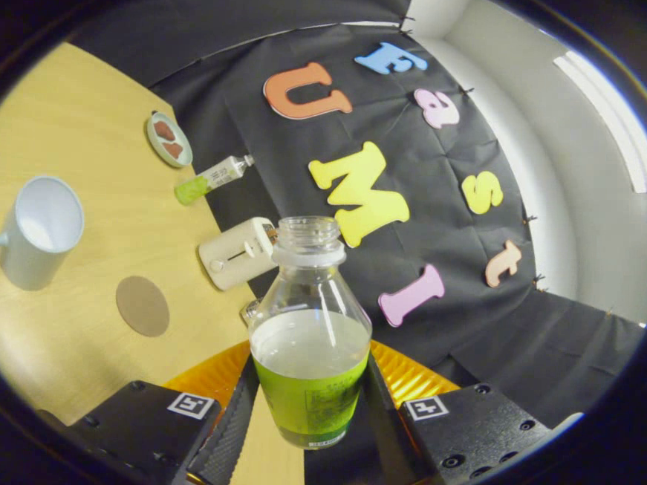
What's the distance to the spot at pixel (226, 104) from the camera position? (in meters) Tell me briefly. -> From the viewpoint of this photo, the spot at pixel (226, 104) is 0.658m away.
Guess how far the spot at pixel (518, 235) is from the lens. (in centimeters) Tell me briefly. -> Seen from the camera, the spot at pixel (518, 235) lies at a depth of 87.1cm.
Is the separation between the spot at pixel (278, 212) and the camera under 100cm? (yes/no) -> Yes.
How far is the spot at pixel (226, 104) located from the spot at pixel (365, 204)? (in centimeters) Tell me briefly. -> Straight-line distance, the spot at pixel (226, 104) to the spot at pixel (365, 204): 65.0cm.
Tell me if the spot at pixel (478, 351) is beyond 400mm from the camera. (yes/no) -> Yes.
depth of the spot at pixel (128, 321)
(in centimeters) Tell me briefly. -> Relative to the camera, the spot at pixel (128, 321) sits at a depth of 21.8cm.
